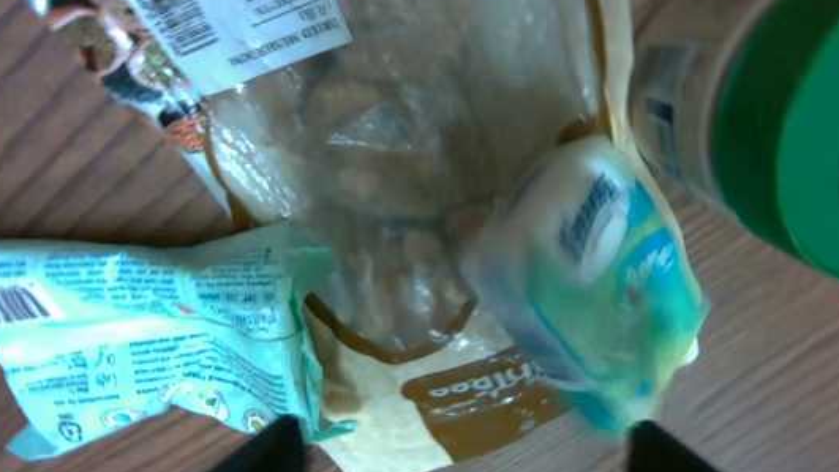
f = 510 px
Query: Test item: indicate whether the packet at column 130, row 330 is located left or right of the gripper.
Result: left
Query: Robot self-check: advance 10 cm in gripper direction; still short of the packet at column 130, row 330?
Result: no
